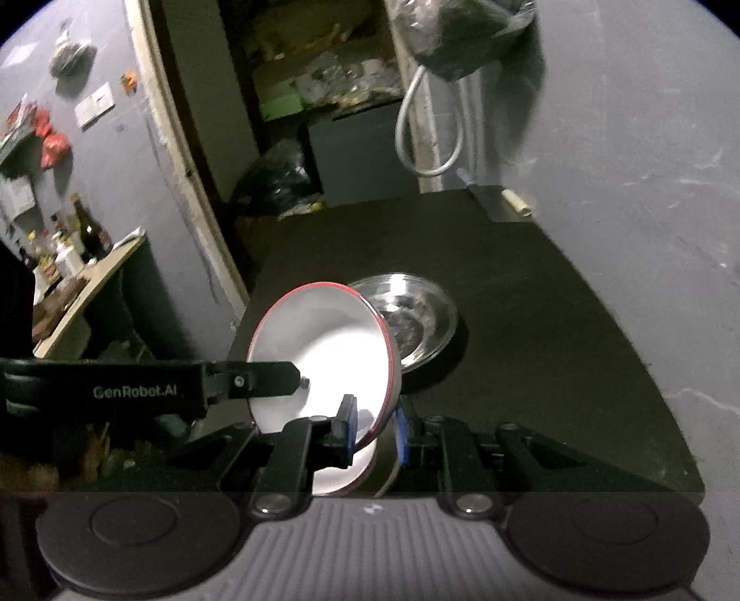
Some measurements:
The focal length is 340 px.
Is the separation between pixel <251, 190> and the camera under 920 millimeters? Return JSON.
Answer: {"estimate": false}
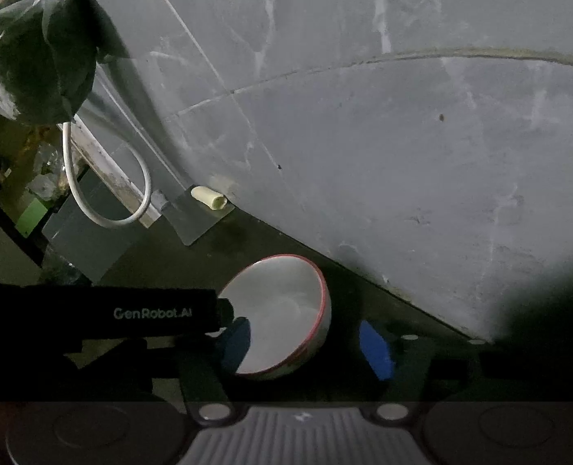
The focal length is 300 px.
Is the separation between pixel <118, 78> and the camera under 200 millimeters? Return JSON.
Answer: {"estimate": false}
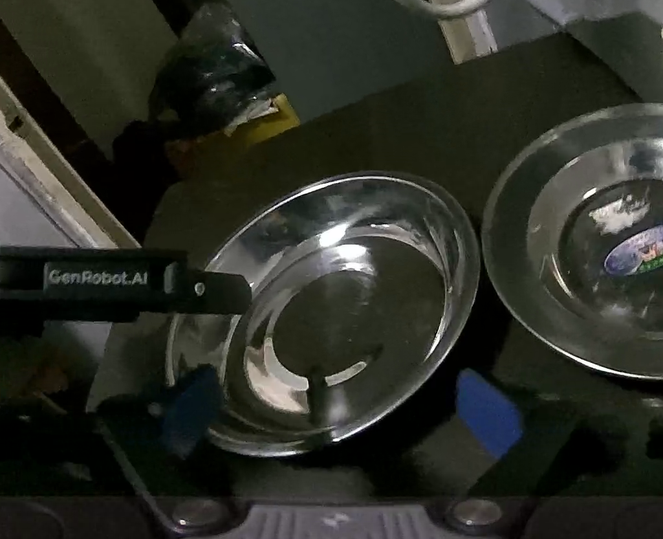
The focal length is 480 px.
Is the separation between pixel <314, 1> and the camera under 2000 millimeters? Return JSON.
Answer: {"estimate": true}
